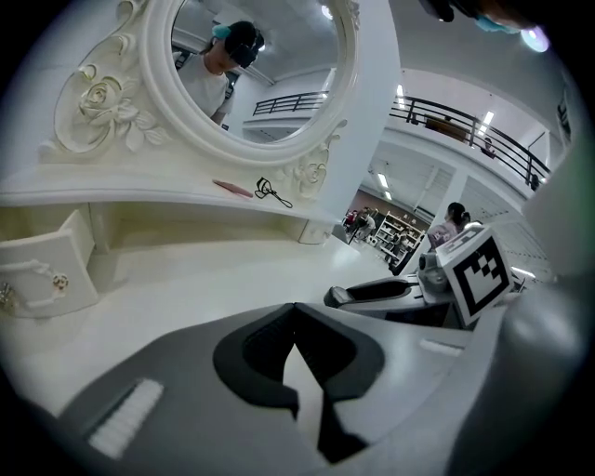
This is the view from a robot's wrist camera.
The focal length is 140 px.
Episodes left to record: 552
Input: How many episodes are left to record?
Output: There are 552 episodes left to record.
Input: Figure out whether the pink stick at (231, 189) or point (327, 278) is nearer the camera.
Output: pink stick at (231, 189)
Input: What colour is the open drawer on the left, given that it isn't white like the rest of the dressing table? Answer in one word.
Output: White
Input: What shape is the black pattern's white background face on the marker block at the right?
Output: The face of the marker block is square.
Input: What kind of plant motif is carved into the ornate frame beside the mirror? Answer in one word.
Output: Flowers
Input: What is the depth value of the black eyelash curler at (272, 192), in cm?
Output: 29.8
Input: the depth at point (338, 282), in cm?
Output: 28.6
